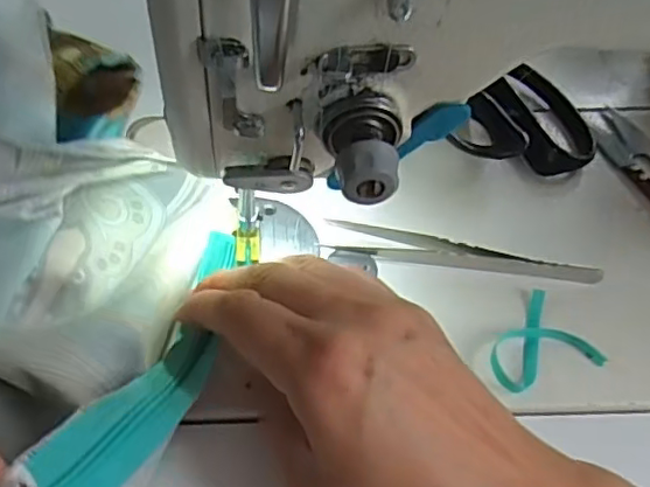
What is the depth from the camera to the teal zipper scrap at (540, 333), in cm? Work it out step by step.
Edges: (531, 290), (602, 366)
Real size across the line of sight ≈ 4.5 cm
Apparent size = sqrt((602 - 531)^2 + (366 - 290)^2) = 104 px
Focal length ≈ 660 px
Distance = focal length * real size / apparent size = 660 * 4.5 / 104 = 28.6 cm
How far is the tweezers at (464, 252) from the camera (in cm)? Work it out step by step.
Edges: (325, 222), (599, 268)
Real size across the line of sight ≈ 13.2 cm
Apparent size = sqrt((599 - 325)^2 + (268 - 222)^2) = 278 px
Distance = focal length * real size / apparent size = 660 * 13.2 / 278 = 31.3 cm
